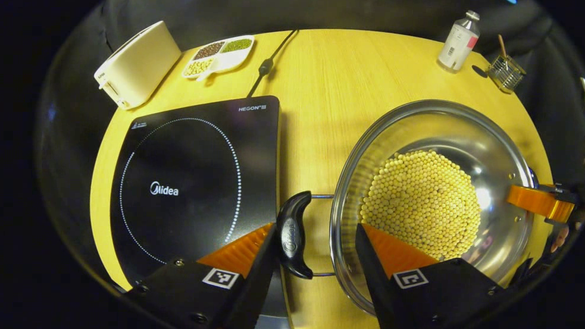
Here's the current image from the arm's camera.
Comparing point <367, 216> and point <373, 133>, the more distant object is point <367, 216>.
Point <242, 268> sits 0.09m from the camera.
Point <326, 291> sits 0.16m from the camera.
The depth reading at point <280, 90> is 0.28m.
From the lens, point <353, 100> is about 0.25m away.
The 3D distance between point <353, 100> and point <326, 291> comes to 0.28m.
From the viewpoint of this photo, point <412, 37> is 0.32m away.
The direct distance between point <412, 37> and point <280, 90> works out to 0.42m.
